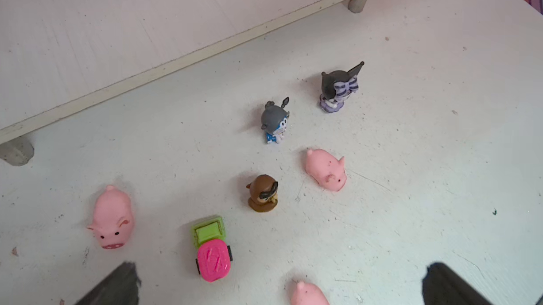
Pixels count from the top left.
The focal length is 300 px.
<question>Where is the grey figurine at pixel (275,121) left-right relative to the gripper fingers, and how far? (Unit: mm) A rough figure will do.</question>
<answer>Measured sideways from the fingers, the position of the grey figurine at pixel (275,121) is 5 millimeters left.</answer>
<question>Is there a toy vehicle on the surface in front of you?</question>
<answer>Yes, there is a toy vehicle on the surface.</answer>
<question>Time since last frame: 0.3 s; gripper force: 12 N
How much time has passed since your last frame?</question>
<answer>0.3 s</answer>
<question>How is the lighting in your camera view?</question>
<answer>The scene is evenly and brightly lit, with only soft shadows.</answer>
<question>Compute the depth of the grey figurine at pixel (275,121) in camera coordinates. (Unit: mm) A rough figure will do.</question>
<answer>From the viewpoint of this photo, the grey figurine at pixel (275,121) is 308 millimeters away.</answer>
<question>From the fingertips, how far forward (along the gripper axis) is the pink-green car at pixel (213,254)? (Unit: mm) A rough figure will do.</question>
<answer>Only counting the approach direction, the pink-green car at pixel (213,254) is forward of the fingertip plane by 108 millimeters.</answer>
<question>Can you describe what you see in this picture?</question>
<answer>Several small toys, including pink pigs, a pink and green toy car, a brown figurine and two dark grey figurines, are scattered on a pale, scuffed surface.</answer>
